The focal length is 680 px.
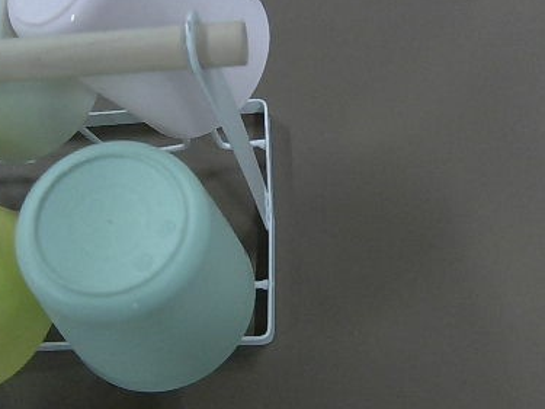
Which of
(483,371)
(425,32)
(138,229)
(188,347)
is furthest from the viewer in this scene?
(425,32)

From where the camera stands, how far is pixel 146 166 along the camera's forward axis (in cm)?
20.2

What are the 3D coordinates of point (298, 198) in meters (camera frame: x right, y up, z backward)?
(0.014, 0.003, -0.363)

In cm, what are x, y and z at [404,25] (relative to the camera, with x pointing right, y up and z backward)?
(7.8, 10.5, -39.4)

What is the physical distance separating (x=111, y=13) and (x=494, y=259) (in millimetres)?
220

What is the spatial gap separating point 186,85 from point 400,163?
146 millimetres

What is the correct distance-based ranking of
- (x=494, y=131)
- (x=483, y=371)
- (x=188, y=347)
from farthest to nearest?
1. (x=494, y=131)
2. (x=483, y=371)
3. (x=188, y=347)

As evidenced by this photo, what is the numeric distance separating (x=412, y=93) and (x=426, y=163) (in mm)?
43

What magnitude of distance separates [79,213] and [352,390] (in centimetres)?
18.2

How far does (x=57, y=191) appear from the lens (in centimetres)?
20.1

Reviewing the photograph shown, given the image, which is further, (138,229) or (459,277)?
(459,277)

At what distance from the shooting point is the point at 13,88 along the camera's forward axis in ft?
0.86

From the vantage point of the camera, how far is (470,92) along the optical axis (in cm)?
37.3

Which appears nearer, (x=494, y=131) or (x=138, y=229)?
(x=138, y=229)

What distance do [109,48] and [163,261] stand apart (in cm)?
6.5

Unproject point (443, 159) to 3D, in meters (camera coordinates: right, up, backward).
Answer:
(0.092, 0.024, -0.361)

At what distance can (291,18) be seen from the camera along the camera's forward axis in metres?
0.40

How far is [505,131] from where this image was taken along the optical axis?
14.28 inches

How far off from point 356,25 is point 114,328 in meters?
0.27

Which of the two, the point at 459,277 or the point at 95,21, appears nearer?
the point at 95,21

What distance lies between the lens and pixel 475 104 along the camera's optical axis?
0.37 m

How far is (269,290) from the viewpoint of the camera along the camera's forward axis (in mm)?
335

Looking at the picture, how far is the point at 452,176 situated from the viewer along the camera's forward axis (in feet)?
1.17
